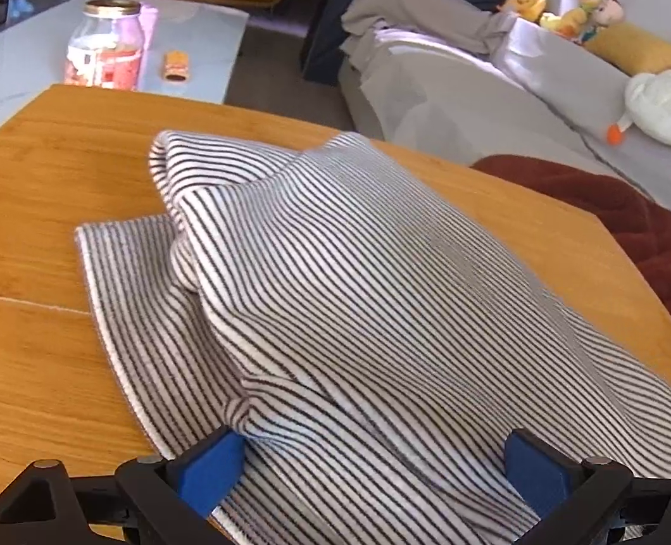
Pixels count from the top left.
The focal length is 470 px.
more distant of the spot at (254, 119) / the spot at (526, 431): the spot at (254, 119)
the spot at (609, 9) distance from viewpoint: 1452 millimeters
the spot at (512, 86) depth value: 1453 millimeters
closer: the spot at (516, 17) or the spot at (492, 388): the spot at (492, 388)
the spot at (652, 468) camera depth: 157 millimeters
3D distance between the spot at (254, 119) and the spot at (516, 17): 2009 millimeters
